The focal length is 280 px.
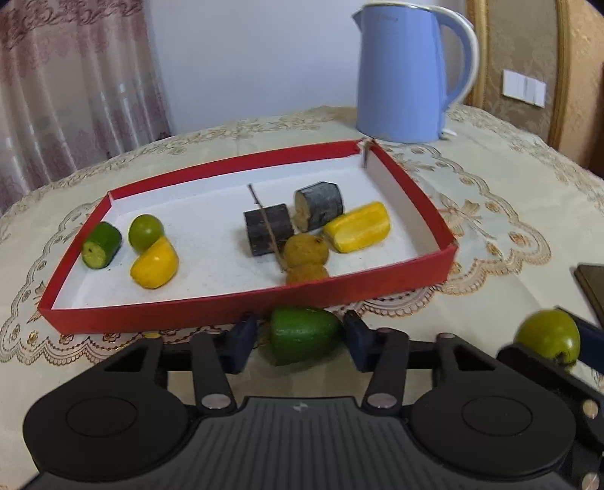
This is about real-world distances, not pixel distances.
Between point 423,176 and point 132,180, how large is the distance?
411 millimetres

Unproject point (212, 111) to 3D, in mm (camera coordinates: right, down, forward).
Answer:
(-377, -603, 1074)

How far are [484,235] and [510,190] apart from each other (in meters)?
0.126

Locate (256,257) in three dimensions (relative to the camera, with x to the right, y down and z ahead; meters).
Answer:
(-0.034, 0.006, 0.218)

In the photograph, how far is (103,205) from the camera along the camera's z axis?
264 millimetres

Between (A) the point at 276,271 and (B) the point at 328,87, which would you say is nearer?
(A) the point at 276,271

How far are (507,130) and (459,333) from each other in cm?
58.9

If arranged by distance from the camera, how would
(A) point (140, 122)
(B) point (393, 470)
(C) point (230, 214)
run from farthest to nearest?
(A) point (140, 122)
(C) point (230, 214)
(B) point (393, 470)

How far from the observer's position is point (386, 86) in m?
0.354

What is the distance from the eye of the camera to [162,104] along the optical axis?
1061 millimetres

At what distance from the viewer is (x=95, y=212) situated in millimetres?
249

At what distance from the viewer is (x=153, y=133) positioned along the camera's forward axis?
1104 millimetres

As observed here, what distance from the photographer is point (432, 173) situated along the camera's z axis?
0.306 metres

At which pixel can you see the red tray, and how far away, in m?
[241,307], 0.157 m

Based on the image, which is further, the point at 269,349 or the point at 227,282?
the point at 227,282

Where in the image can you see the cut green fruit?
[304,335]

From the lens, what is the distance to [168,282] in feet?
0.664

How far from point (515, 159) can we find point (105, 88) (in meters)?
1.299

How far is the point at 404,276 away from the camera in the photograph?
16.4cm
